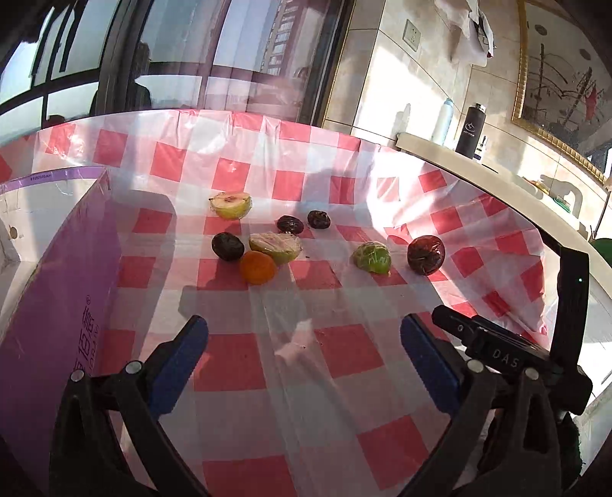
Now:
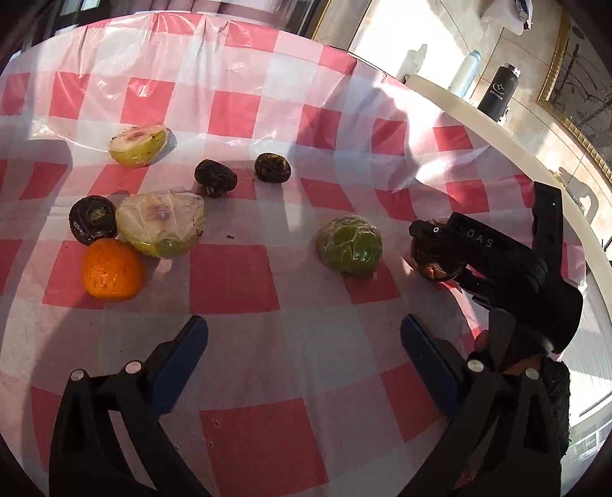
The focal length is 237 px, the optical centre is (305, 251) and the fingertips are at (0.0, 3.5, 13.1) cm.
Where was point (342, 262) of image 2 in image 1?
[370, 265]
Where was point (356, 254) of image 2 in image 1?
[376, 259]
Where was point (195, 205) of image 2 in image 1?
[292, 237]
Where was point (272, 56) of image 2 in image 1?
[309, 145]
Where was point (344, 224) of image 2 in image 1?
[367, 245]
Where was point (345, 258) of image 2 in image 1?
[371, 263]
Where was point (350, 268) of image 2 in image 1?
[374, 269]
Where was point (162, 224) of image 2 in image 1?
[281, 246]
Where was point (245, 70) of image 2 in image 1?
[293, 155]
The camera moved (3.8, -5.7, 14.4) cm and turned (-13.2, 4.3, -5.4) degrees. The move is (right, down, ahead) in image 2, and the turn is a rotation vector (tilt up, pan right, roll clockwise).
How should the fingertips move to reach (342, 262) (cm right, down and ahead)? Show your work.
Same point in image 1: (370, 265)
Lens distortion: small
Without the rotation = (370, 265) rotated by (13.2, -4.3, 5.4) degrees = (353, 216)
Disparity in y = 216 - 262 = -46 px
Pixels from centre = 216 - 251 = -35 px
Depth = (focal length × move down - pixels from centre × move ahead) / disparity = (237 × (-5.7) - (-35) × 14.4) / (-46) = (-1350.9 - (-504)) / (-46) = -846.9 / (-46) = 18.4 cm
Right of the camera = (x - centre x) × depth / focal length = (342 - 305) × 18.4 / 237 = 2.9 cm
Down from the camera = (y - centre y) × depth / focal length = (262 - 251) × 18.4 / 237 = 0.9 cm
From the fingertips = (right, down, depth) - fingertips = (2.9, 0.9, 18.4) - (0.0, 3.5, 13.1) = (2.9, -2.6, 5.3) cm
Between the fingers? no
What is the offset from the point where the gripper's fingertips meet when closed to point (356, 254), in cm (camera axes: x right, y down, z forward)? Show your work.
Same point in image 1: (376, 259)
Lens distortion: small
Without the rotation = (376, 259) rotated by (13.2, -4.3, 5.4) degrees = (359, 210)
Disparity in y = 210 - 254 = -44 px
Pixels from centre = 210 - 251 = -41 px
Depth = (focal length × move down - pixels from centre × move ahead) / disparity = (237 × (-5.7) - (-41) × 14.4) / (-44) = (-1350.9 - (-590.4)) / (-44) = -760.5 / (-44) = 17.3 cm
Right of the camera = (x - centre x) × depth / focal length = (356 - 305) × 17.3 / 237 = 3.7 cm
Down from the camera = (y - centre y) × depth / focal length = (254 - 251) × 17.3 / 237 = 0.2 cm
From the fingertips = (right, down, depth) - fingertips = (3.7, 0.2, 17.3) - (0.0, 3.5, 13.1) = (3.7, -3.3, 4.2) cm
Between the fingers? no
